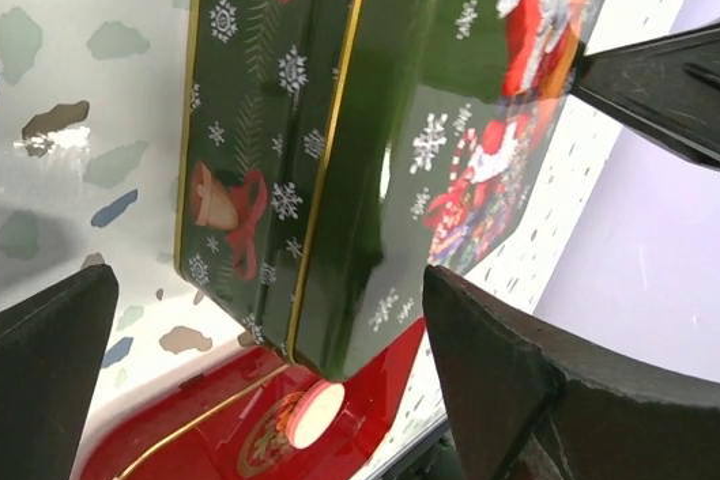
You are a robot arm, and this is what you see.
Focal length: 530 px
Prompt: How far sideways must you move the gripper to be aligned with the green tin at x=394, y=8?
Response: right by 2.8 cm

Prompt: The green tin: how far in front of the fingers, along the direction the hand points?
Response: approximately 1.6 cm

